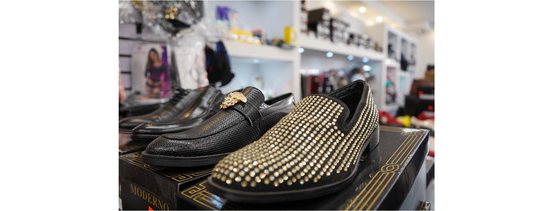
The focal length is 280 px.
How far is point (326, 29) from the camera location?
2656mm

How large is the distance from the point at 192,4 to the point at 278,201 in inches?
55.3

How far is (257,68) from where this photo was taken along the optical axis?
237 cm

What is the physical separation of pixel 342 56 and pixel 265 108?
3.31 metres

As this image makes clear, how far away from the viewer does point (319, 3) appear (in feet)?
10.1

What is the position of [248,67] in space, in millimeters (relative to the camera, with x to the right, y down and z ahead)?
(-238, -325, 2336)

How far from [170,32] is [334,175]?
139 centimetres

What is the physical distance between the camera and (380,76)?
12.1 feet

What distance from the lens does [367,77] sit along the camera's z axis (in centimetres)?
375

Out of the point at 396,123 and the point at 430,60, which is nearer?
the point at 396,123

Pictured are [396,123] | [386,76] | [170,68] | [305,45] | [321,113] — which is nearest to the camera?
[321,113]

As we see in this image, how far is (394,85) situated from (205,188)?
13.9 feet

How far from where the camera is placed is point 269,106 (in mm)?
520

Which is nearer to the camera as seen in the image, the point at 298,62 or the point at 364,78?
the point at 298,62

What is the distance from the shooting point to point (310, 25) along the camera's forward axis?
108 inches

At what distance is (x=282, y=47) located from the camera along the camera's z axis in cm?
200

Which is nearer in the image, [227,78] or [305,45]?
[227,78]

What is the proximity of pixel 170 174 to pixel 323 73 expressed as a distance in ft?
9.14

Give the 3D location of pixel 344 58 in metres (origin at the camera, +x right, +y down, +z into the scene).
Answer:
(0.92, -0.64, 3.70)

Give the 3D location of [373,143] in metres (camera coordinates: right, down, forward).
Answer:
(0.17, 0.07, 0.50)

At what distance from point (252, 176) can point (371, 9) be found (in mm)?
3761

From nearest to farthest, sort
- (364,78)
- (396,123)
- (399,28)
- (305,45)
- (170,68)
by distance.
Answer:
(170,68)
(396,123)
(305,45)
(364,78)
(399,28)

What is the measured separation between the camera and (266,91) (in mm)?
2316
